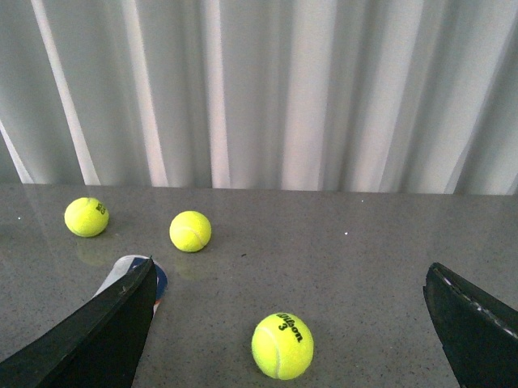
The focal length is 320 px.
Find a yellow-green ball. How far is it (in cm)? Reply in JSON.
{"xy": [281, 345], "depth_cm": 32.6}
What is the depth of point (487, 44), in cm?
57.2
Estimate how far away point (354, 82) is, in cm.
64.2
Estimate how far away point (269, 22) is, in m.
0.582
